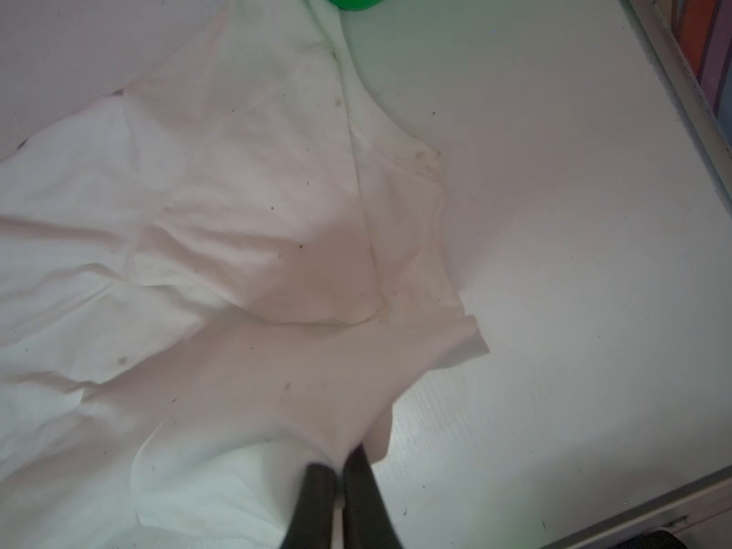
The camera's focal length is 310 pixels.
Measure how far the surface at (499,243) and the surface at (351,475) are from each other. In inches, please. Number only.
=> 8.3
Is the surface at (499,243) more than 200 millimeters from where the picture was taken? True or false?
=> true
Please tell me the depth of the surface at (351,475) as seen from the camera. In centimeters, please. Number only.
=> 7.4
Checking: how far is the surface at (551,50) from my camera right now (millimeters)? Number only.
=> 253
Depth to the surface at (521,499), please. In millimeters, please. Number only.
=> 236
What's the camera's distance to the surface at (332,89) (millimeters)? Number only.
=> 243
